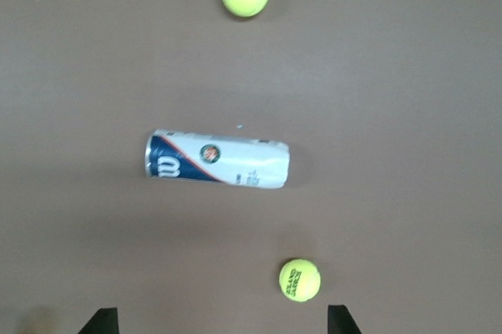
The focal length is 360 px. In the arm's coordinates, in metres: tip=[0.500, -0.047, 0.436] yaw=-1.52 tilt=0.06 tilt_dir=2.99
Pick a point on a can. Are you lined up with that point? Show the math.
Can: at (223, 160)
Going straight down, the gripper lands at: (240, 179)
Gap right in the image: about -0.024 m
Gap up in the image: about 0.030 m
Image right, in the arm's axes = (cos(yaw), sin(yaw)) = (cos(-1.52), sin(-1.52)) = (0.051, -0.999)
Image up, in the arm's axes = (-sin(yaw), cos(yaw)) = (0.999, 0.051)
Move = gap right * image right + gap up * image up = -0.024 * (0.051, -0.999) + 0.030 * (0.999, 0.051) = (0.029, 0.026) m
New position = tip + move = (0.500, -0.047) + (0.029, 0.026) = (0.529, -0.021) m
Length of the move = sqrt(0.029^2 + 0.026^2) = 0.039 m
Lined up (within 0.02 m)? 0.039 >= 0.02, so no
